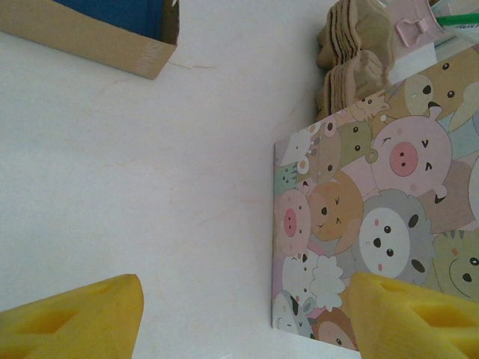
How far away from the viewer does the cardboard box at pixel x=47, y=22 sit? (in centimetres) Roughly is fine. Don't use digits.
Twenty-one centimetres

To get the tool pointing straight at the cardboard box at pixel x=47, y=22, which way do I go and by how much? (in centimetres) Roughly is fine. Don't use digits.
Left: fourteen centimetres, up: eight centimetres

